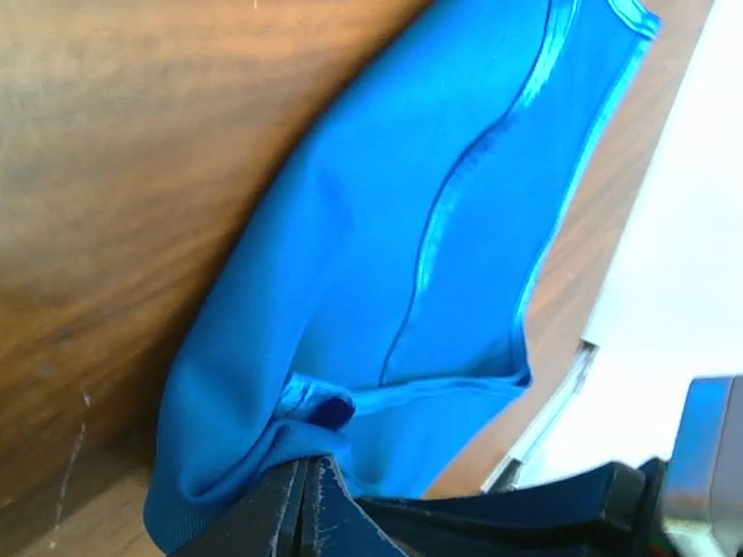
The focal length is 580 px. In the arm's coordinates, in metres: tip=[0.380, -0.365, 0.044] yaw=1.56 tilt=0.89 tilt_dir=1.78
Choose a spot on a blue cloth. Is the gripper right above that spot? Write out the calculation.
Blue cloth: pixel (358, 331)
Spot straight below the gripper: (235, 406)
Error right in the picture: about 0.050 m
Error up in the picture: about 0.000 m
Picture right, in the arm's axes = (cos(yaw), sin(yaw)) = (cos(1.56), sin(1.56)) = (0.011, 1.000)
Picture up, in the arm's axes = (-sin(yaw), cos(yaw)) = (-1.000, 0.011)
Move = error right * picture right + error up * picture up = 0.050 * (0.011, 1.000) + 0.000 * (-1.000, 0.011) = (0.001, 0.050) m
Goal = tip + move = (0.380, -0.365) + (0.001, 0.050) = (0.381, -0.315) m
Distance to move = sqrt(0.001^2 + 0.050^2) = 0.050 m
Lined up (within 0.02 m)? 0.050 >= 0.02, so no
